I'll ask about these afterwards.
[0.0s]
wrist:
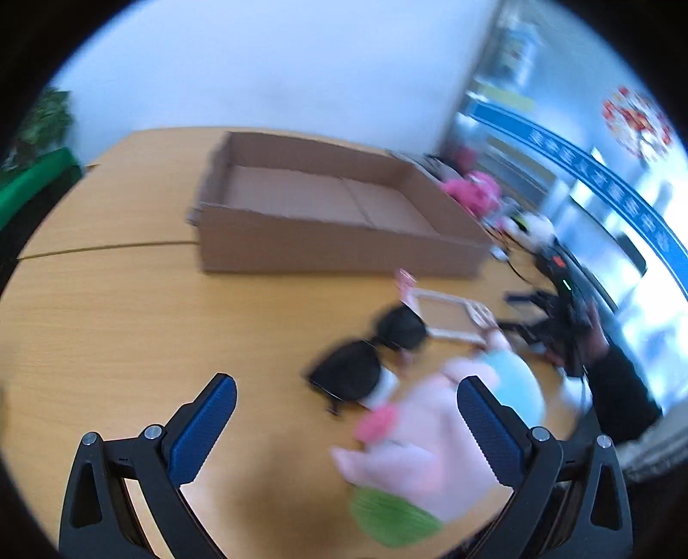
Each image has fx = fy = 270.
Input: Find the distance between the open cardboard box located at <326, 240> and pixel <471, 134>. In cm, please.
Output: 119.4 centimetres
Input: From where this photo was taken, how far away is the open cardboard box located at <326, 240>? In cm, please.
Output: 30.3 centimetres
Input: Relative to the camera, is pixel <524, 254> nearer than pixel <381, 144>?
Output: yes
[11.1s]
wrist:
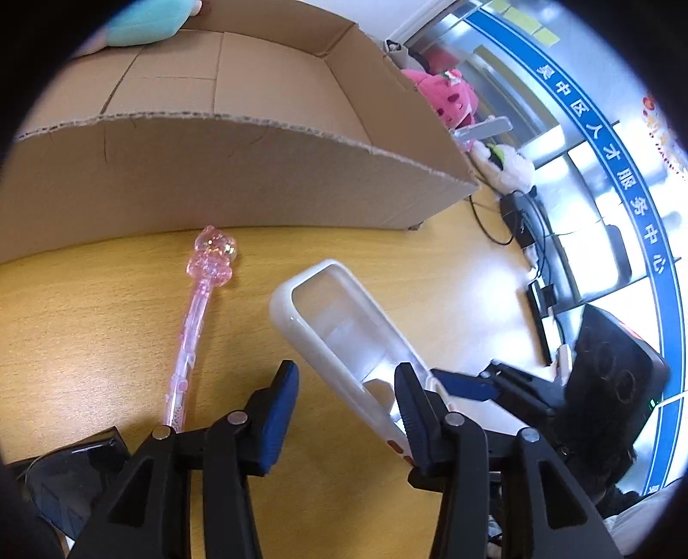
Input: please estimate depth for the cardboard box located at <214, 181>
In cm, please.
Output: 8.4 centimetres
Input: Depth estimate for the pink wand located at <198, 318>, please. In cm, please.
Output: 10.0 centimetres
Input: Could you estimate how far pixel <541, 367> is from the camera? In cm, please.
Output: 36.5 centimetres
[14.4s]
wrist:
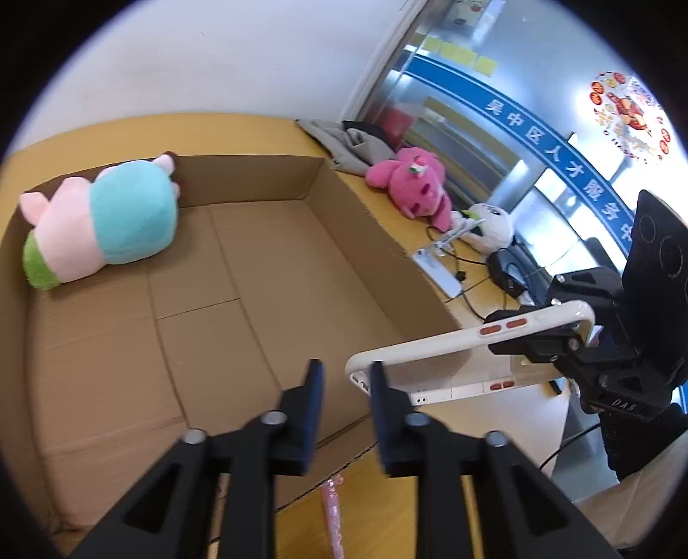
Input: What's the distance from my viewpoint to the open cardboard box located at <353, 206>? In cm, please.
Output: 34.5 centimetres
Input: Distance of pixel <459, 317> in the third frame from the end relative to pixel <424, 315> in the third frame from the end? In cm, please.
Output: 6.9 centimetres
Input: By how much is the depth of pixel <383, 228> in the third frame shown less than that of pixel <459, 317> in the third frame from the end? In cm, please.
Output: 6.7 centimetres
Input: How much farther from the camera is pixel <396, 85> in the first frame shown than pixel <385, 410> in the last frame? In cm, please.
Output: 74.8 centimetres
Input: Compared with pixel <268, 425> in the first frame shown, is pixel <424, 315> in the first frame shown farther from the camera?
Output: yes
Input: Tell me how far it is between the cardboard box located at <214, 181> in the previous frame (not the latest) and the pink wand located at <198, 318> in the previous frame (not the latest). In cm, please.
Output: 5.6 centimetres
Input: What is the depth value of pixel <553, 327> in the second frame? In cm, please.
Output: 49.6 centimetres
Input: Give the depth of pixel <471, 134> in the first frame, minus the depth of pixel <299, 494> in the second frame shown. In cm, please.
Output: 89.7 centimetres
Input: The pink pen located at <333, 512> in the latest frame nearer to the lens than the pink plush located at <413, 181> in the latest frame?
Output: yes
